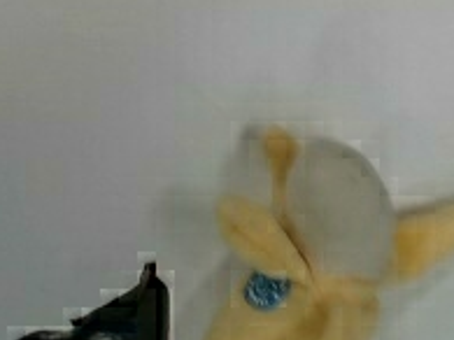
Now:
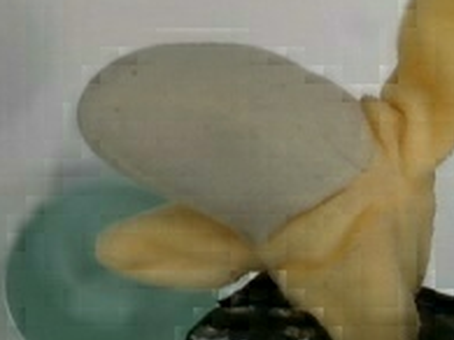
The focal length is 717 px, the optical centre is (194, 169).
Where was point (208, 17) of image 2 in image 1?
out of view
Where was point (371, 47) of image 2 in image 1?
out of view
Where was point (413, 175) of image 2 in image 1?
moved
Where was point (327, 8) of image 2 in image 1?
out of view
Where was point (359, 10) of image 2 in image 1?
out of view
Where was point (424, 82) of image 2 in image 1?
moved
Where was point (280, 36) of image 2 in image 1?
out of view
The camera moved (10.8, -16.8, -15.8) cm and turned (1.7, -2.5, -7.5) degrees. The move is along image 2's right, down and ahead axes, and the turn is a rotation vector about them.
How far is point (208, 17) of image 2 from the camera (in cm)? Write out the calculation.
In image 1: out of view, so can't triangulate
Depth by eye ≈ 48.6 cm
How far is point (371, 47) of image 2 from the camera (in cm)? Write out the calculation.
In image 1: out of view, so can't triangulate
Depth by eye ≈ 47.6 cm
